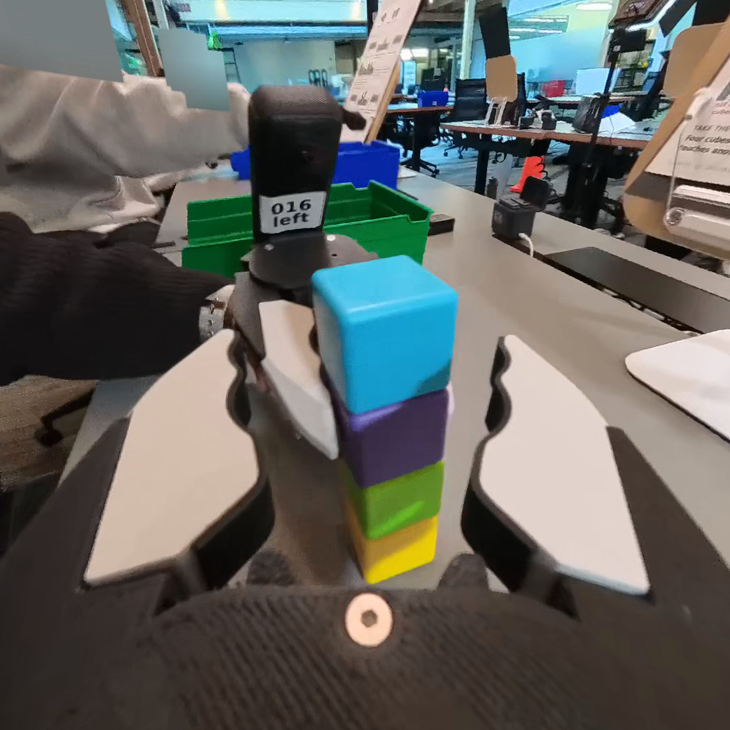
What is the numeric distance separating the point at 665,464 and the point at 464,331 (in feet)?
0.70

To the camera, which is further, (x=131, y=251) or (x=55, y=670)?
(x=131, y=251)

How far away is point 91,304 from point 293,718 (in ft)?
1.11

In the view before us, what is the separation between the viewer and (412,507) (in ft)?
0.61

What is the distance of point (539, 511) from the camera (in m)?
0.07

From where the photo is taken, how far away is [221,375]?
10.3 cm

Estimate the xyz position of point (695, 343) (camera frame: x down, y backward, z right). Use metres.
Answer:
(-0.022, -0.376, 0.328)

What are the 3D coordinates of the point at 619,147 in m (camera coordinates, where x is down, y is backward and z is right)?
(-1.012, -1.738, 1.182)

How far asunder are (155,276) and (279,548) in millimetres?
223

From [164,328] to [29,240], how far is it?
13.0 cm

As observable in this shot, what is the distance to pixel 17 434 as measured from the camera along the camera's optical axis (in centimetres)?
133.7

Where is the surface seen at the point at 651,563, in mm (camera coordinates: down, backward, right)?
(32, -62, 46)

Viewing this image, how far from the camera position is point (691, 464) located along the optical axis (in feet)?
0.88

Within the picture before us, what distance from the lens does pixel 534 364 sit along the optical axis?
108 millimetres

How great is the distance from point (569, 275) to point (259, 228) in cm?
48.2

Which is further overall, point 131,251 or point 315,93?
point 131,251

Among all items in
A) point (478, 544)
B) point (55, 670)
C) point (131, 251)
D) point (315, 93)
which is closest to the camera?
point (55, 670)

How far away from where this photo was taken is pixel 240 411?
0.10 m

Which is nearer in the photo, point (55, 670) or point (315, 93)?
point (55, 670)

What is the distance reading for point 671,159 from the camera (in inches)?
10.94

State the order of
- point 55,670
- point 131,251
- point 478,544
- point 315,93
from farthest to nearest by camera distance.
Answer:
point 131,251 → point 315,93 → point 478,544 → point 55,670

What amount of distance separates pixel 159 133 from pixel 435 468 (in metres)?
0.72

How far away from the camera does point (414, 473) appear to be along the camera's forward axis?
17.2 cm
